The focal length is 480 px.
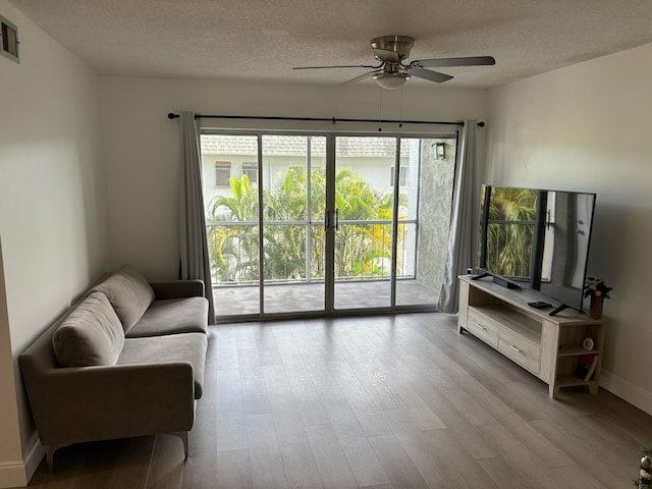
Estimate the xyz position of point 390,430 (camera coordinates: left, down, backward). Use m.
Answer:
(-0.41, 1.18, -3.06)

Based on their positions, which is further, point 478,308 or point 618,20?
point 478,308

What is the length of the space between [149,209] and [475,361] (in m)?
3.41

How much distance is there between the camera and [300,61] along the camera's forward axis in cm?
387

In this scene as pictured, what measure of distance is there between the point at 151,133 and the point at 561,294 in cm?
395

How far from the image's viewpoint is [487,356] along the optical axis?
4.33 metres

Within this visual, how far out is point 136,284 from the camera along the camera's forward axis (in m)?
4.11

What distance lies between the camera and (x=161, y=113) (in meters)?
4.70

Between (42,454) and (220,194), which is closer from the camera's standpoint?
(42,454)

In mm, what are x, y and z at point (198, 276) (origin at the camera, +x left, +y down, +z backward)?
(1286, 323, -4836)

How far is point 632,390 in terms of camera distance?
3.47 m

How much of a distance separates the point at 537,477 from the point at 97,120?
4439 mm

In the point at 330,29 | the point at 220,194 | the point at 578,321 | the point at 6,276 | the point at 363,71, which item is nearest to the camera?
the point at 6,276

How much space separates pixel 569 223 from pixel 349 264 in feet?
8.18

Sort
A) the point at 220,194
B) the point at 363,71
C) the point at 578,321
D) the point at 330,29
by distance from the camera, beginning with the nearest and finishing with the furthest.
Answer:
the point at 330,29 < the point at 578,321 < the point at 363,71 < the point at 220,194

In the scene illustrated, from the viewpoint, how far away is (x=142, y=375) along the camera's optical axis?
265cm

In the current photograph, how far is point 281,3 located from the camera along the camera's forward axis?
2504 mm

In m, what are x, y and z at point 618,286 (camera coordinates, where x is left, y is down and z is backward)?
(-2.18, 0.32, -3.59)

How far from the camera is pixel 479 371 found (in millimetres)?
3994

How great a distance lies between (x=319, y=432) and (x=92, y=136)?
3.15 metres

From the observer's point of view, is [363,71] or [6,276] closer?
[6,276]

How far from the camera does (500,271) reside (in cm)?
451

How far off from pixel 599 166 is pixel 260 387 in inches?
123
